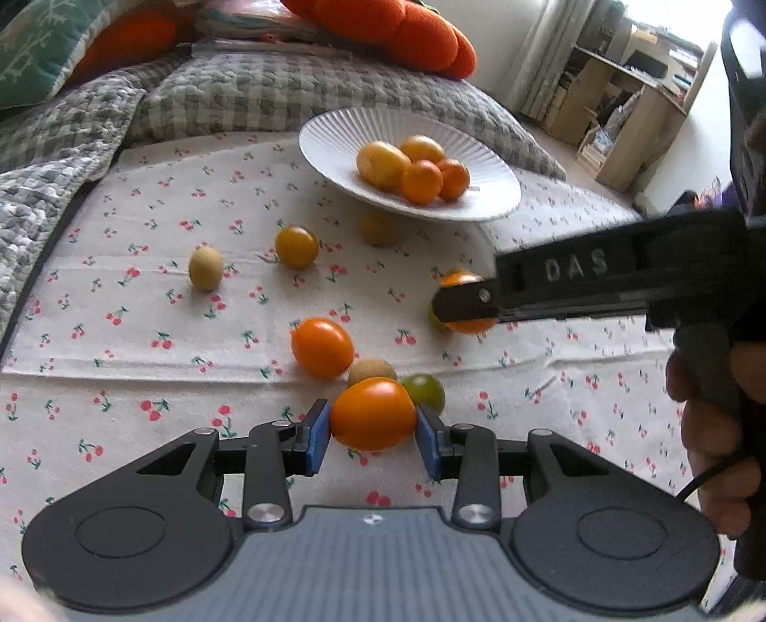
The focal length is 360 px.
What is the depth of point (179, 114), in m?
0.30
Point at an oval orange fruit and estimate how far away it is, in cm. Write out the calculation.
Location: (374, 416)
Opposite edges: (334, 436), (409, 397)
Apparent size = √((409 − 334)² + (436 − 397)²) = 85 px
Real size ≈ 3.4 cm
Depth = focal length × real size ÷ apparent size = 360 × 3.4 ÷ 85 = 14.4 cm
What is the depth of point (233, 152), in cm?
31.1
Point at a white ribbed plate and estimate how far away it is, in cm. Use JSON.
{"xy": [335, 125], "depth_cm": 32.0}
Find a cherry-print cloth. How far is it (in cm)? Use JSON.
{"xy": [144, 335], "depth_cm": 18.6}
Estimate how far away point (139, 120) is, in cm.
28.8
